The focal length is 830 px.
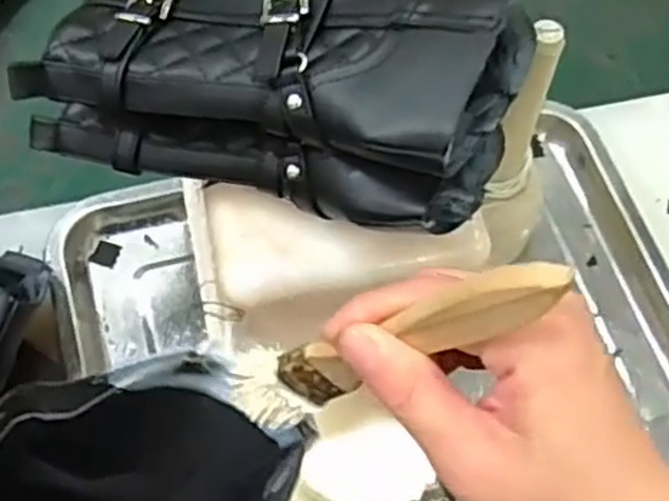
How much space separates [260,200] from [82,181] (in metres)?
0.280

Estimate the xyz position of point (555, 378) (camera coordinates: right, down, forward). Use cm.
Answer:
(5.9, 3.5, 23.1)

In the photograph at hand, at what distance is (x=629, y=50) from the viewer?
0.717 m

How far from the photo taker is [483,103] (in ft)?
1.112

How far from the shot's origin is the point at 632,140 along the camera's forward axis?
0.621m

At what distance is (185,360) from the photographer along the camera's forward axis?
0.291 meters

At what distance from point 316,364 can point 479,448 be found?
0.066m

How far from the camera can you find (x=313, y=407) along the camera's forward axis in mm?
301

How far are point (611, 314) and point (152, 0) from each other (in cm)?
37.1

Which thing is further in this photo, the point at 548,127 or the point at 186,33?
the point at 548,127

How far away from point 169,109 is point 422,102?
0.107 metres

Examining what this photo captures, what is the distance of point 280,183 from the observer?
1.170 feet

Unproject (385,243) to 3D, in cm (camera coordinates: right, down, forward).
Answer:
(2.3, -0.4, 39.3)

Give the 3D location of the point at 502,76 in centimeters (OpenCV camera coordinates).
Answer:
(6.9, -7.3, 34.7)

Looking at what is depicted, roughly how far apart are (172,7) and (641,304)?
372mm

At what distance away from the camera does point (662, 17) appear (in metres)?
0.739

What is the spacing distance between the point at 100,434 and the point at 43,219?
1.051ft

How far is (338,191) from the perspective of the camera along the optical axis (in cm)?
34.8

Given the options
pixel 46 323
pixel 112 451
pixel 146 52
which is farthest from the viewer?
pixel 46 323

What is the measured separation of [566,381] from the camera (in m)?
0.231

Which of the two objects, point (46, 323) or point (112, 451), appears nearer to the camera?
point (112, 451)

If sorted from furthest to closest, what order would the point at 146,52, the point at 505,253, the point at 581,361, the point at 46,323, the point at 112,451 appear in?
the point at 505,253
the point at 46,323
the point at 146,52
the point at 112,451
the point at 581,361
